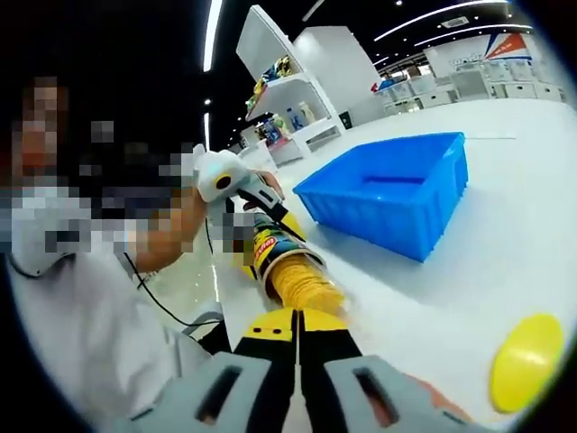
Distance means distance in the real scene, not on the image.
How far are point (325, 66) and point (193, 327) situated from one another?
311.0 cm

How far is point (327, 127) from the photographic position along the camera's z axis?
1.138 meters

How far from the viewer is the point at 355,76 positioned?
7.362 ft

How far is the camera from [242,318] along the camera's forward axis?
8.47 inches

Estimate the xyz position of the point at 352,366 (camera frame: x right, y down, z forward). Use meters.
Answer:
(0.018, 0.050, 0.048)

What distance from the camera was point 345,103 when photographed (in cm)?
232.4

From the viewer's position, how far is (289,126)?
144.0 cm

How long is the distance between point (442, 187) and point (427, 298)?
97 millimetres

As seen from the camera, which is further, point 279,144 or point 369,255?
point 279,144

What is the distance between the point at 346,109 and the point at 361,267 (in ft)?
9.085

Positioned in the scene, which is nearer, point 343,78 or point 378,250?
point 378,250

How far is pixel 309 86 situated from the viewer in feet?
3.468

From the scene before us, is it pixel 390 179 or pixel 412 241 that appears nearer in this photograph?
pixel 412 241

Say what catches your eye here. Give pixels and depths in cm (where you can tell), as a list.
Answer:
- table (451,289): 11.0 cm
- yellow lid (527,363)
- blue box (388,191)
- chips (305,285): 13.5 cm
- can (270,251): 18.6 cm

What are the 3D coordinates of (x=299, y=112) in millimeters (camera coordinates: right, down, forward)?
(12, -782, 1263)

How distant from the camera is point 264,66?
1238 mm

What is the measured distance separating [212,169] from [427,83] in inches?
102.18

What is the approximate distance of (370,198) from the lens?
0.154 meters
